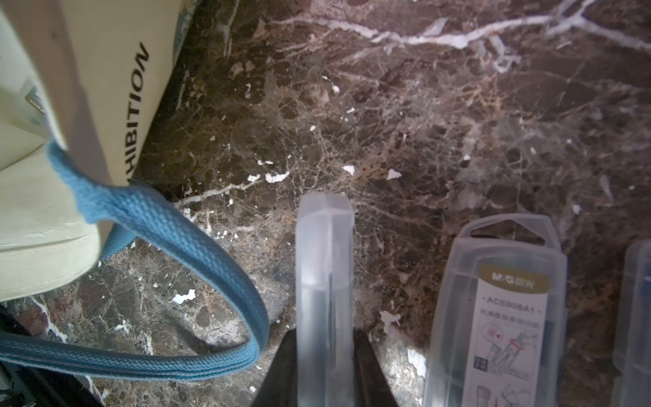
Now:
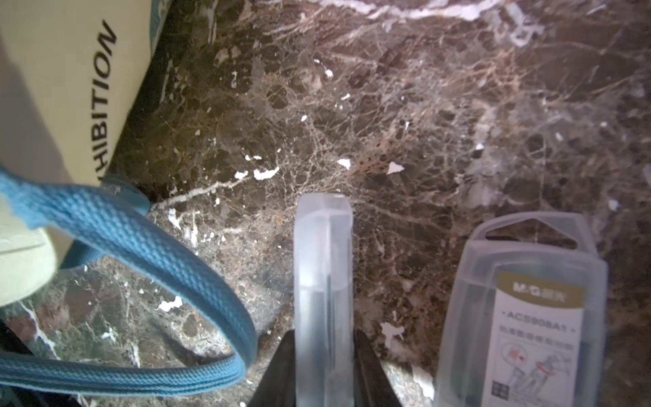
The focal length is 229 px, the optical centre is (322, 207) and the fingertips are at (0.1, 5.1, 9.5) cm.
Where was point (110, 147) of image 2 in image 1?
[137, 152]
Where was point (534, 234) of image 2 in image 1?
[512, 233]
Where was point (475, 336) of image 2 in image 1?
[460, 319]
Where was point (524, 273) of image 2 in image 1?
[501, 265]
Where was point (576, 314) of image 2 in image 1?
[542, 298]
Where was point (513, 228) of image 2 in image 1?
[494, 228]
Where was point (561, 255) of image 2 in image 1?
[531, 250]
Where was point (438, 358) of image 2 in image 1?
[430, 340]
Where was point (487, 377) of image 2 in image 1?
[470, 353]
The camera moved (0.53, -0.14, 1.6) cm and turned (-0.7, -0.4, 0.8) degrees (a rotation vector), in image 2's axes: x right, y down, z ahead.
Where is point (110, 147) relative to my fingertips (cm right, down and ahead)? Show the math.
In image 1: (137, 152)
Lens distortion: small
With the camera's turn undone = (137, 152) rotated by (0.7, 0.4, -0.8) degrees = (138, 152)
Disparity in x = 138 - 110 = 28 px
Pixels from centre = 138 - 322 = -184 px
Depth = (focal length * move right - pixels from centre * move ahead) / disparity = (229 * 0.53 - (-184) * 1.6) / 28 = (121.37 - (-294.4)) / 28 = 415.77 / 28 = 14.8 cm
Right of the camera ~ -13.8 cm
Down from the camera ~ -3.7 cm
Offset = (right, down, depth) - fingertips = (-13.8, -3.7, 14.8) - (0.1, 5.1, 9.5) = (-13.9, -8.8, 5.3) cm
Is that point where the fingertips would close? no
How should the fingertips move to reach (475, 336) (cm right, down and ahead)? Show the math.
In image 1: (460, 319)
Lens distortion: small
With the camera's turn undone = (460, 319) rotated by (0.7, 0.4, -0.8) degrees = (463, 314)
Disparity in y = 314 - 336 = -22 px
Pixels from centre = 314 - 207 = 107 px
Depth = (focal length * move down - pixels from centre * move ahead) / disparity = (229 * (-0.14) - 107 * 1.6) / (-22) = (-32.06 - 171.2) / (-22) = -203.26 / (-22) = 9.2 cm
Right of the camera ~ 6.2 cm
Down from the camera ~ 4.8 cm
Offset = (right, down, depth) - fingertips = (6.2, 4.8, 9.2) - (0.1, 5.1, 9.5) = (6.1, -0.3, -0.3) cm
Is that point where the fingertips would close? no
